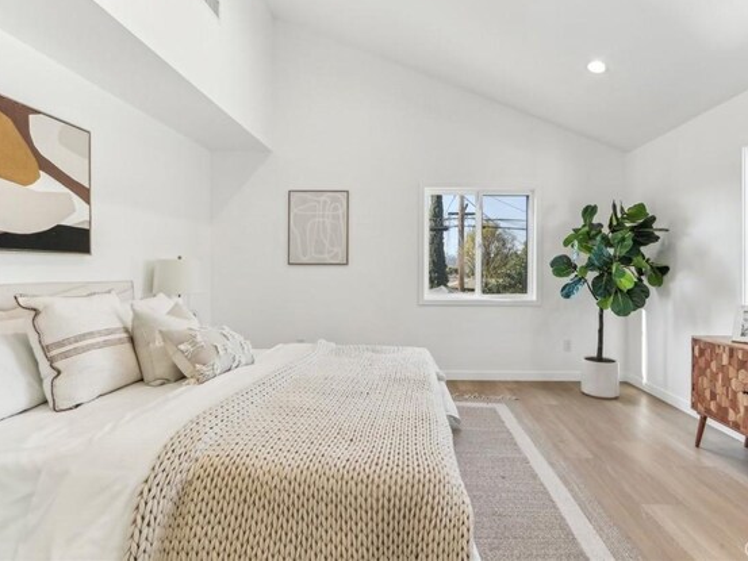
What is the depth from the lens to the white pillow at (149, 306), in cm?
238.5
